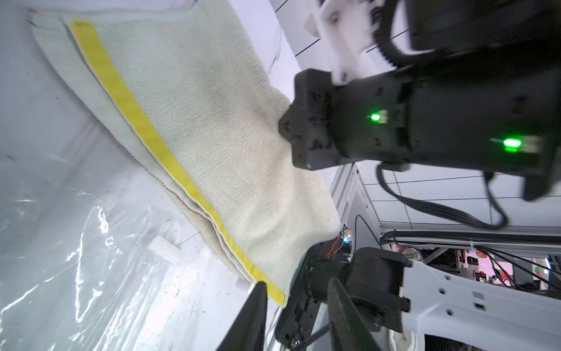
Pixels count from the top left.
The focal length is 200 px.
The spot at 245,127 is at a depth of 25cm.
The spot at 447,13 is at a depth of 7cm.
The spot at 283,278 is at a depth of 29cm.
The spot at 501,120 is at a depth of 8cm.
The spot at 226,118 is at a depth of 24cm.
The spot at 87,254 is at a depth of 14cm.
